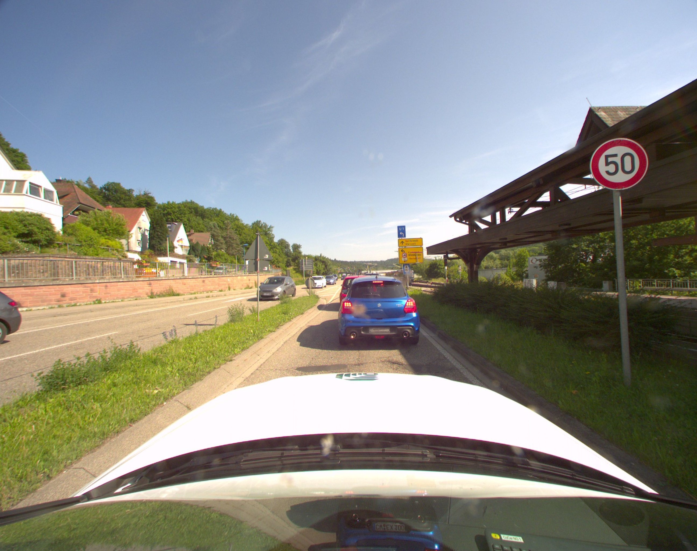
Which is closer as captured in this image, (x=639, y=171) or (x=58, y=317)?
(x=639, y=171)

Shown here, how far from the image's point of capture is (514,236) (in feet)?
28.2

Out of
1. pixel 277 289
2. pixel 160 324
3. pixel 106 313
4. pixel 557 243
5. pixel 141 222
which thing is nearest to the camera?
pixel 160 324

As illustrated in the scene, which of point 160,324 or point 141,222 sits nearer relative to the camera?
point 160,324

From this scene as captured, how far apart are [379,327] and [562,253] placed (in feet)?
115

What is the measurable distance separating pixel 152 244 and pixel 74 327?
172 ft

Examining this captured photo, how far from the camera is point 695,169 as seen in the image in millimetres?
3419

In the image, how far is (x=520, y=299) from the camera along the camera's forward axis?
20.7 ft

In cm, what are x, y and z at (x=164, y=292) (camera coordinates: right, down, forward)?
(-1320, 124, 1823)

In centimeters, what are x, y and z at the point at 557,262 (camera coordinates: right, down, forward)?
(2381, -133, 3036)

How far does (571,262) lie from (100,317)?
129 feet

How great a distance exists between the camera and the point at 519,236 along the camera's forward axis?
8.91 m

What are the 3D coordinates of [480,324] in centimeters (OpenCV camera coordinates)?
(299, 117, 614)

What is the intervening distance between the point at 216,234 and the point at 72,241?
5495 cm

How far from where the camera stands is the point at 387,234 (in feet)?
63.7

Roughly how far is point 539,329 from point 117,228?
3609 centimetres

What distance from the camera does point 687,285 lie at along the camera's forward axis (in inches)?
625

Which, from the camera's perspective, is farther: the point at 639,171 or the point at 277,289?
the point at 277,289

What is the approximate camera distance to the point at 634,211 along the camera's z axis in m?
5.33

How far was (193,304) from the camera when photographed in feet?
47.5

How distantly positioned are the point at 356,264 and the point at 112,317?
1078 cm

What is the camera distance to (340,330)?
213 inches

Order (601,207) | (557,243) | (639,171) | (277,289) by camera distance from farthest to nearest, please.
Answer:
(557,243) > (277,289) > (601,207) > (639,171)
